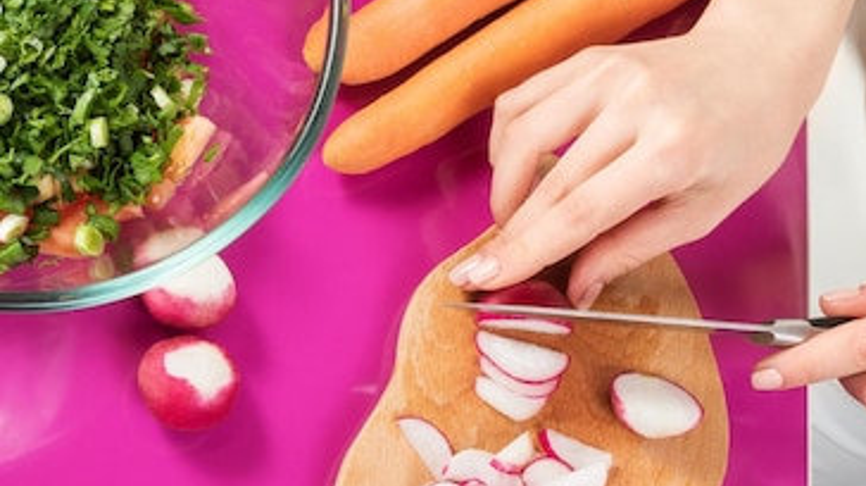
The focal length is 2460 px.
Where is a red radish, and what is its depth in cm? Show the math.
Location: (189, 382)
Edge pixels: (139, 363), (234, 399)
Size in pixels = sqrt((234 - 139)**2 + (399 - 363)**2) = 102 px
Physical size ~ 3.7 cm
Distance from the camera = focal length * physical size / size in pixels = 2460 * 3.7 / 102 = 89.2 cm
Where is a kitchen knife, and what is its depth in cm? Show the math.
Location: (660, 320)
Edge pixels: (450, 306), (841, 325)
Size in pixels = sqrt((841 - 450)**2 + (325 - 306)**2) = 391 px
Physical size ~ 14.7 cm
Distance from the camera = focal length * physical size / size in pixels = 2460 * 14.7 / 391 = 92.5 cm
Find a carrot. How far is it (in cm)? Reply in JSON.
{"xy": [553, 25], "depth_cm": 98.8}
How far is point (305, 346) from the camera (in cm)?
92.8
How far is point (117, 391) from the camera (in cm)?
89.1
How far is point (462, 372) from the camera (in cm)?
91.7
